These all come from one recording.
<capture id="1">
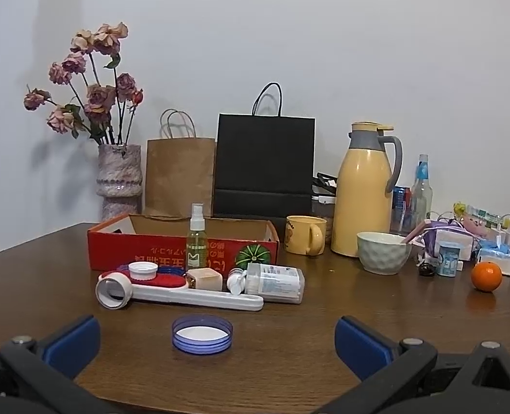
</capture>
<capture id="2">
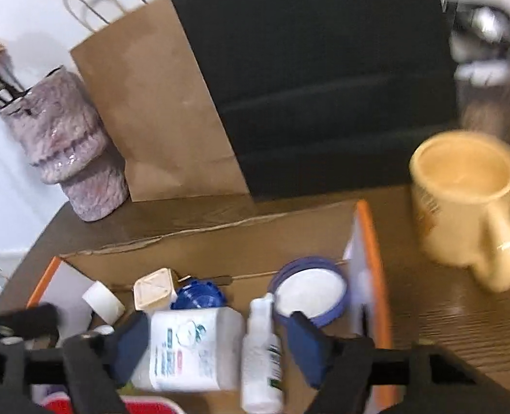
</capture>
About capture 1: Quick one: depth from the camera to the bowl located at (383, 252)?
Approximately 66.0 cm
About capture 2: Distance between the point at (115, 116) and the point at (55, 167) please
Approximately 11.6 cm
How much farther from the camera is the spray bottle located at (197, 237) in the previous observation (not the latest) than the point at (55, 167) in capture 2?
8.1 cm
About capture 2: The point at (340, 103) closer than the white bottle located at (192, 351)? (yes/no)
No
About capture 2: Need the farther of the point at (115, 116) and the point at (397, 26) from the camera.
The point at (115, 116)
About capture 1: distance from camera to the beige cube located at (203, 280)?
Approximately 50.5 cm
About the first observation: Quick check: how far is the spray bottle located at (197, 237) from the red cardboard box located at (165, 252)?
Approximately 7.5 cm
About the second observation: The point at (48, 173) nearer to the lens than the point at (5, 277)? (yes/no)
Yes
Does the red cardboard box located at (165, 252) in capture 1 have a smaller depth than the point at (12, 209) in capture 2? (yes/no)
Yes
